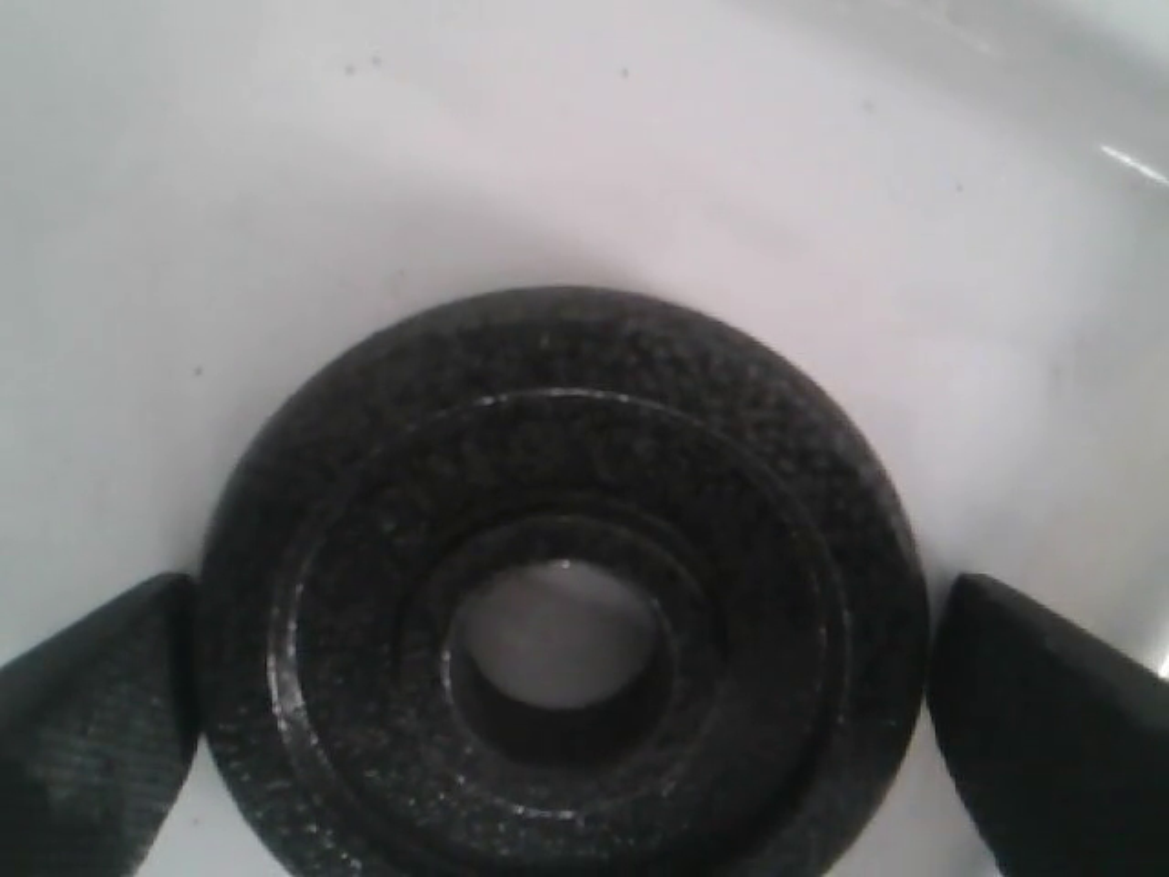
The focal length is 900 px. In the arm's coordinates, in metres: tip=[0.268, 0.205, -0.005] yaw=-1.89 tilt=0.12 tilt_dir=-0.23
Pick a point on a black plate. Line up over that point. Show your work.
Black plate: at (568, 475)
Going straight down, the gripper lands at: (577, 639)
Gap right in the picture ≈ -0.002 m
Gap up in the picture ≈ 0.028 m
Picture right, in the arm's axes = (cos(yaw), sin(yaw)) = (cos(-1.89), sin(-1.89)) = (-0.314, -0.949)
Picture up, in the arm's axes = (-sin(yaw), cos(yaw)) = (0.949, -0.314)
Move = gap right × picture right + gap up × picture up = -0.002 × (-0.314, -0.949) + 0.028 × (0.949, -0.314) = (0.027, -0.007) m
Target = tip + move = (0.268, 0.205) + (0.027, -0.007) = (0.295, 0.198) m
Length of the move = √(0.027² + (-0.007)²) = 0.028 m
Lined up to begin with (within 0.02 m)? 0.028 ≥ 0.02, so no
